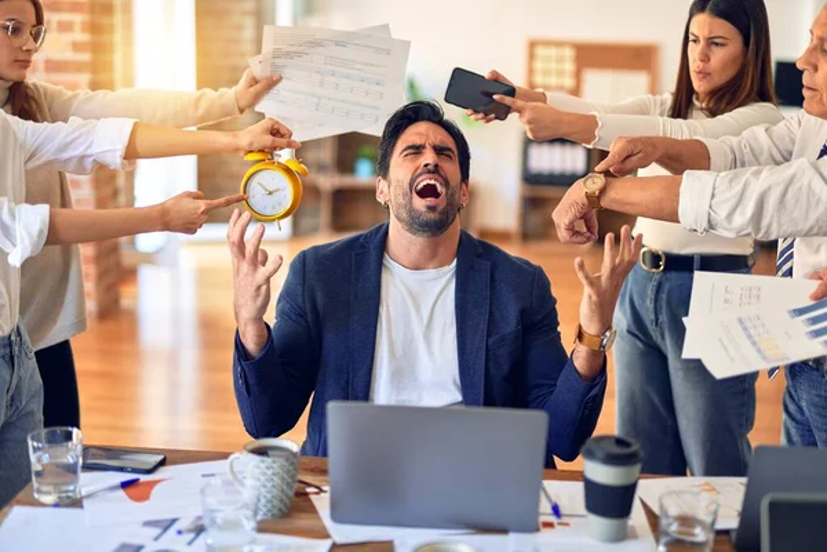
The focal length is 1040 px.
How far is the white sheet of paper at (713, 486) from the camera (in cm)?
171.4
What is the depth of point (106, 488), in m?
1.695
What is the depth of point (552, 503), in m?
1.631
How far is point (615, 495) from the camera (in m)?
1.502
